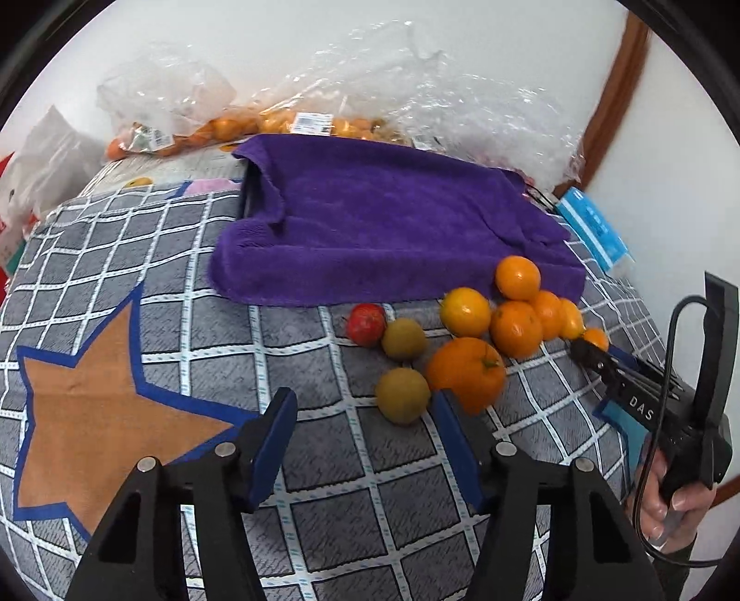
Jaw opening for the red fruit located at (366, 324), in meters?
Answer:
0.021 m
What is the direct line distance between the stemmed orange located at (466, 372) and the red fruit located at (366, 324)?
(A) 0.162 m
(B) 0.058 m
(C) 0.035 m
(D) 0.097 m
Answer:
B
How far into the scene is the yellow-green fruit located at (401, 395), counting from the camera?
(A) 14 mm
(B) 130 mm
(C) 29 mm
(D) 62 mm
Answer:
B
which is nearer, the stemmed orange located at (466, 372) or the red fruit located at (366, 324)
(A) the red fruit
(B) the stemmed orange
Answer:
B
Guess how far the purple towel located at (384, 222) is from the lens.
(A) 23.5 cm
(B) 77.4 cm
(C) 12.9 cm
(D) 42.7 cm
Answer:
A
